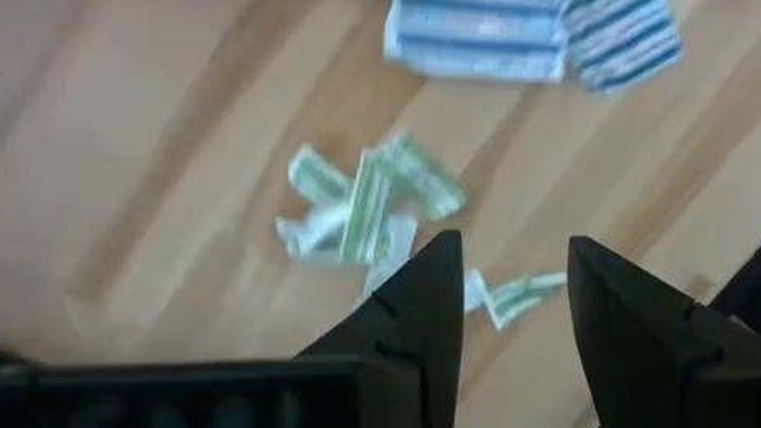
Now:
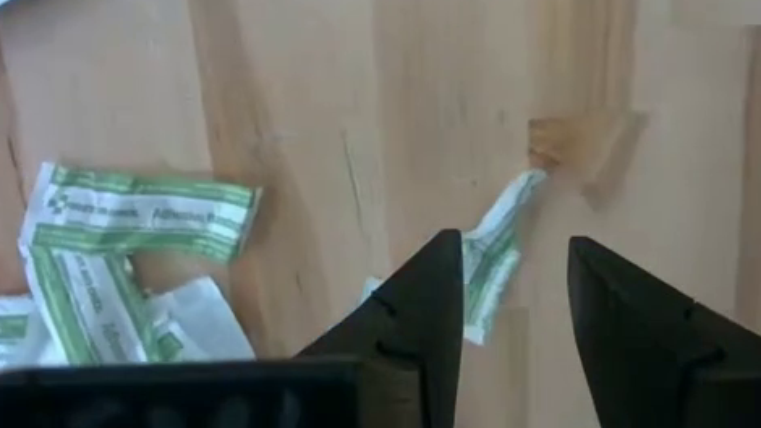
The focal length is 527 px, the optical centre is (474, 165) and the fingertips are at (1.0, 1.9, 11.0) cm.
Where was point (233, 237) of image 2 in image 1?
[443, 214]
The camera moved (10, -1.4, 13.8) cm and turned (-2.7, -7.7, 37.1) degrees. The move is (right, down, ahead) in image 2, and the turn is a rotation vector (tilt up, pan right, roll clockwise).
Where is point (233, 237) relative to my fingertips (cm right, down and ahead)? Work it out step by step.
Match in image 1: (443, 214)
Lens distortion: small
With the camera's turn undone = (443, 214) rotated by (2.7, 7.7, -37.1) degrees = (537, 177)
Disparity in x = 537 - 233 = 304 px
Pixels from centre = 537 - 474 = 63 px
Depth = (focal length × move right - pixels from centre × move ahead) / disparity = (527 × 10 - 63 × 13.8) / 304 = (5270 - 869.4) / 304 = 4400.6 / 304 = 14.5 cm
Right of the camera = (x - centre x) × depth / focal length = (233 - 474) × 14.5 / 527 = -6.6 cm
Down from the camera = (y - centre y) × depth / focal length = (237 - 165) × 14.5 / 527 = 2.0 cm
From the fingertips = (right, down, depth) - fingertips = (-6.6, 2.0, 14.5) - (1.0, 1.9, 11.0) = (-7.6, 0.1, 3.5) cm
If I closed now, would that point be between the fingertips? no
